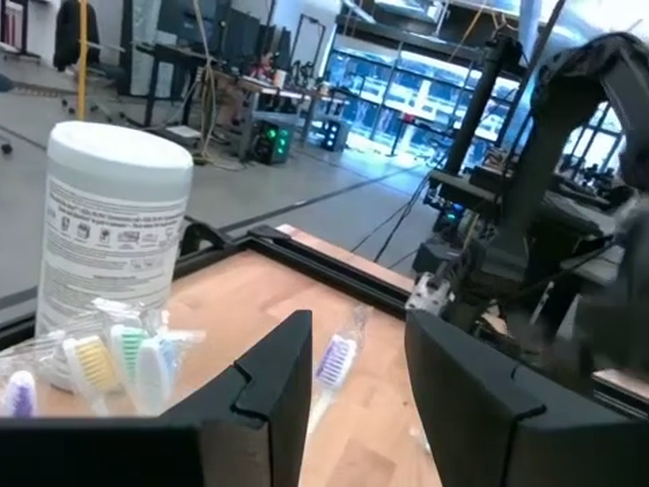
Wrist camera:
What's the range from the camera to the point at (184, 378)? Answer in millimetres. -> ~424 millimetres
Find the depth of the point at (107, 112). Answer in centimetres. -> ~464.1 centimetres
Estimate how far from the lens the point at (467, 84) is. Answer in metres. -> ~5.190 metres
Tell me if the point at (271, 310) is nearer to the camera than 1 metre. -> Yes
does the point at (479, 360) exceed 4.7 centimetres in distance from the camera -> Yes
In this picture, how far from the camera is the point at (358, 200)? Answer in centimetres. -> ~476.0 centimetres
